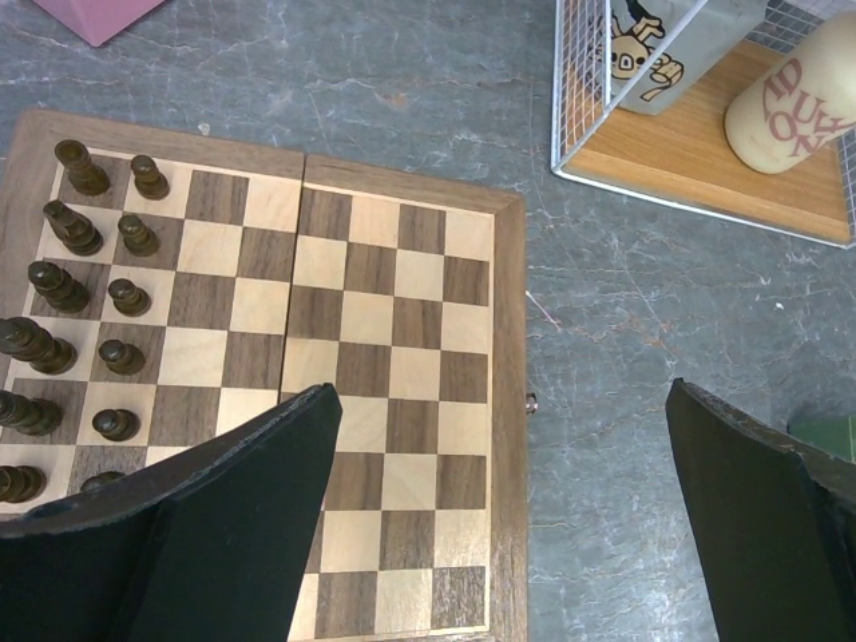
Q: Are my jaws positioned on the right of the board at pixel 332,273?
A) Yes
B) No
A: A) Yes
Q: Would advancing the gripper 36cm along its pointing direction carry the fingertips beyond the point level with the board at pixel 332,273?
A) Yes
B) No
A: A) Yes
